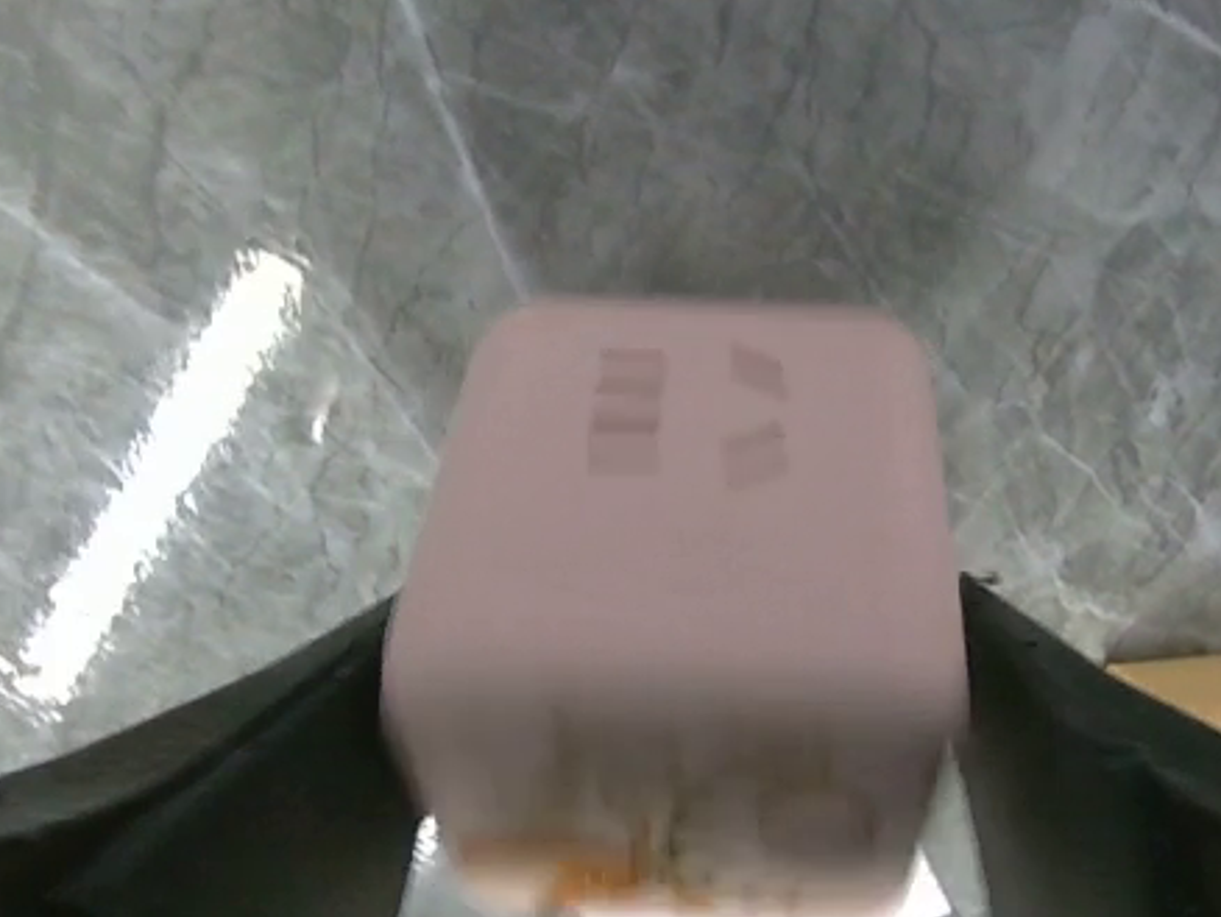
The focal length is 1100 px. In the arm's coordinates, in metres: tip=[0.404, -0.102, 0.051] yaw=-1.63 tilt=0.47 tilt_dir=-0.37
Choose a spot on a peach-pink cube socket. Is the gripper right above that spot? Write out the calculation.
Peach-pink cube socket: at (678, 664)
Where the gripper would land: (695, 613)
Offset right in the picture ~ -0.005 m
Offset up in the picture ~ 0.017 m, after correcting for the viewing angle (in raw pixels, the point is below the landing spot)
Picture right, in the arm's axes = (cos(yaw), sin(yaw)) = (cos(-1.63), sin(-1.63)) = (-0.059, -0.998)
Picture up, in the arm's axes = (-sin(yaw), cos(yaw)) = (0.998, -0.059)
Move = offset right * picture right + offset up * picture up = -0.005 * (-0.059, -0.998) + 0.017 * (0.998, -0.059) = (0.017, 0.004) m
Target = tip + move = (0.404, -0.102) + (0.017, 0.004) = (0.421, -0.098) m
Length of the move = sqrt(0.017**2 + 0.004**2) = 0.017 m
Lined up (within 0.02 m)? 0.017 < 0.02, so yes
